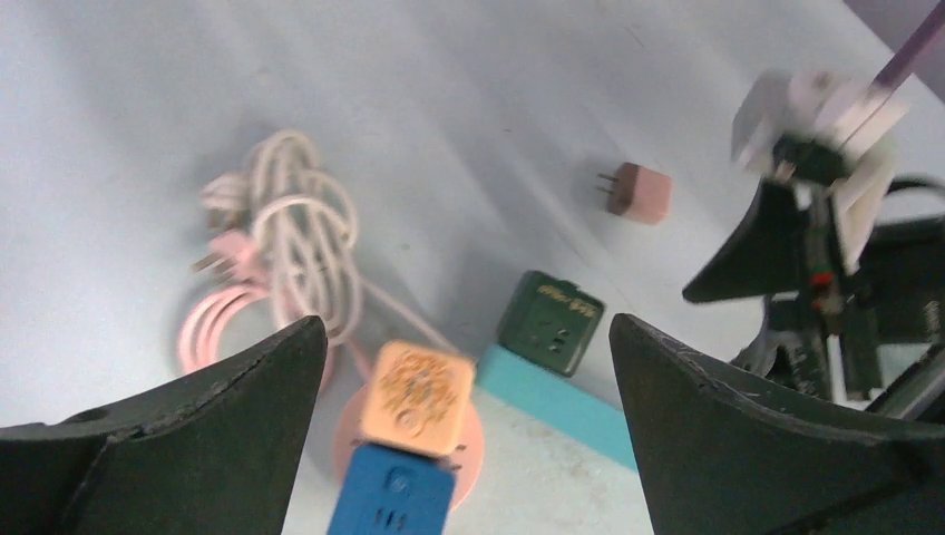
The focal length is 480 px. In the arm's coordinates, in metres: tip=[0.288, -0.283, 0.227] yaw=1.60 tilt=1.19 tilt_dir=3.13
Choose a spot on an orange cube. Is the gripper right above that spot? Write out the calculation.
Orange cube: pixel (418, 395)
Going straight down, the gripper lands at: (446, 369)
Error right in the picture ≈ -0.015 m
Error up in the picture ≈ -0.015 m
Picture right, in the arm's axes = (cos(yaw), sin(yaw)) = (cos(1.60), sin(1.60)) = (-0.029, 1.000)
Picture up, in the arm's axes = (-sin(yaw), cos(yaw)) = (-1.000, -0.029)
Move = error right · picture right + error up · picture up = -0.015 · (-0.029, 1.000) + (-0.015) · (-1.000, -0.029) = (0.015, -0.015) m
Target = tip + move = (0.288, -0.283) + (0.015, -0.015) = (0.303, -0.298) m
Length of the move = √(0.015² + (-0.015)²) = 0.021 m
Lined up (within 0.02 m)? 0.021 ≥ 0.02, so no
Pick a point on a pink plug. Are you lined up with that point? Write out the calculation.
Pink plug: pixel (640, 193)
Going straight down, the gripper lands at: (446, 369)
Error right in the picture ≈ 0.162 m
Error up in the picture ≈ 0.151 m
Picture right, in the arm's axes = (cos(yaw), sin(yaw)) = (cos(1.60), sin(1.60)) = (-0.029, 1.000)
Picture up, in the arm's axes = (-sin(yaw), cos(yaw)) = (-1.000, -0.029)
Move = error right · picture right + error up · picture up = 0.162 · (-0.029, 1.000) + 0.151 · (-1.000, -0.029) = (-0.156, 0.158) m
Target = tip + move = (0.288, -0.283) + (-0.156, 0.158) = (0.132, -0.125) m
Length of the move = √((-0.156)² + 0.158²) = 0.222 m
Lined up (within 0.02 m)? 0.222 ≥ 0.02, so no
